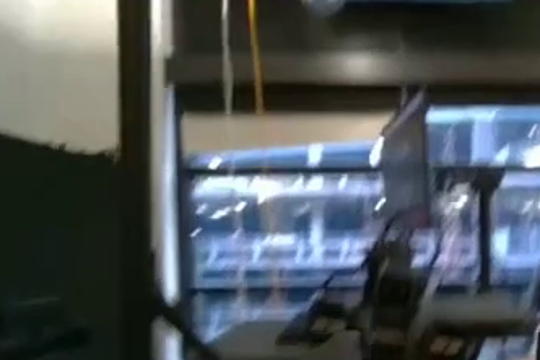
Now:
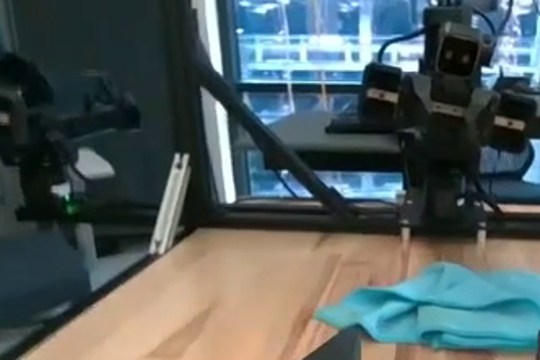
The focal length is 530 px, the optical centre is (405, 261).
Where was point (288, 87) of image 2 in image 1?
[240, 288]
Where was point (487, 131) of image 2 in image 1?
[425, 355]
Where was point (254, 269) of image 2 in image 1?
out of view
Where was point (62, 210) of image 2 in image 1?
out of view
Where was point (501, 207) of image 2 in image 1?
out of view
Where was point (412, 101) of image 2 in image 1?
[355, 330]
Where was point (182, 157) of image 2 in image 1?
out of view
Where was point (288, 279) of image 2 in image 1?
out of view
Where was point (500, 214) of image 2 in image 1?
out of view
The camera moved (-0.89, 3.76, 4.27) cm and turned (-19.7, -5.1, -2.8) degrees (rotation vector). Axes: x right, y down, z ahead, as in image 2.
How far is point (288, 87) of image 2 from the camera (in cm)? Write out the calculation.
Match in image 1: (240, 288)
Lens distortion: small
Corrected for the turn = (240, 288) rotated by (19.7, 5.1, 2.8) degrees = (288, 95)
Shift in y = 95 − 87 = 8 px, too small to triangulate
Depth ≈ 370.8 cm
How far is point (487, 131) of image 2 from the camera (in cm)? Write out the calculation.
Match in image 1: (425, 355)
Lens distortion: small
Corrected for the turn = (425, 355) rotated by (19.7, 5.1, 2.8) degrees = (473, 173)
Shift in y = 173 − 131 = 42 px
Pixels from centre = 173 − 261 = -88 px
Depth = (focal length × move down − pixels from centre × move ahead) / shift = (530 × 3.76 − (-88) × 4.27) / 42 = (1992.8 − (-375.76)) / 42 = 2368.56 / 42 = 56.4 cm
